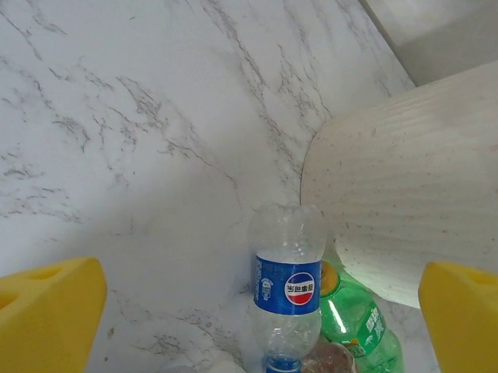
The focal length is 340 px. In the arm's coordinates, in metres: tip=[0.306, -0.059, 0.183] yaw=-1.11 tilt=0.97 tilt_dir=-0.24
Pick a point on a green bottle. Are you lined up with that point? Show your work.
Green bottle: pixel (353, 322)
Spot straight below the gripper: (81, 246)
Offset right in the image ≈ 0.231 m
Offset up in the image ≈ -0.074 m
Image right, in the arm's axes = (cos(yaw), sin(yaw)) = (cos(-1.11), sin(-1.11)) = (0.445, -0.896)
Image up, in the arm's axes = (-sin(yaw), cos(yaw)) = (0.896, 0.445)
Move = offset right × image right + offset up × image up = 0.231 × (0.445, -0.896) + (-0.074) × (0.896, 0.445) = (0.036, -0.240) m
Goal = tip + move = (0.306, -0.059) + (0.036, -0.240) = (0.342, -0.299) m
Length of the move = √(0.036² + (-0.240)²) = 0.243 m
Lined up (within 0.02 m)? 0.243 ≥ 0.02, so no
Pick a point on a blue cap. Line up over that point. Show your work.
Blue cap: pixel (280, 369)
Spot straight below the gripper: (81, 246)
Offset right in the image ≈ 0.157 m
Offset up in the image ≈ -0.105 m
Image right, in the arm's axes = (cos(yaw), sin(yaw)) = (cos(-1.11), sin(-1.11)) = (0.445, -0.896)
Image up, in the arm's axes = (-sin(yaw), cos(yaw)) = (0.896, 0.445)
Move = offset right × image right + offset up × image up = 0.157 × (0.445, -0.896) + (-0.105) × (0.896, 0.445) = (-0.024, -0.187) m
Goal = tip + move = (0.306, -0.059) + (-0.024, -0.187) = (0.282, -0.246) m
Length of the move = √((-0.024)² + (-0.187)²) = 0.189 m
Lined up before the move (within 0.02 m)? 0.189 ≥ 0.02, so no
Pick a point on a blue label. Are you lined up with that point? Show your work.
Blue label: pixel (286, 288)
Spot straight below the gripper: (81, 246)
Offset right in the image ≈ 0.140 m
Offset up in the image ≈ -0.034 m
Image right, in the arm's axes = (cos(yaw), sin(yaw)) = (cos(-1.11), sin(-1.11)) = (0.445, -0.896)
Image up, in the arm's axes = (-sin(yaw), cos(yaw)) = (0.896, 0.445)
Move = offset right × image right + offset up × image up = 0.140 × (0.445, -0.896) + (-0.034) × (0.896, 0.445) = (0.032, -0.141) m
Goal = tip + move = (0.306, -0.059) + (0.032, -0.141) = (0.338, -0.200) m
Length of the move = √(0.032² + (-0.141)²) = 0.145 m
Lined up (within 0.02 m)? 0.145 ≥ 0.02, so no
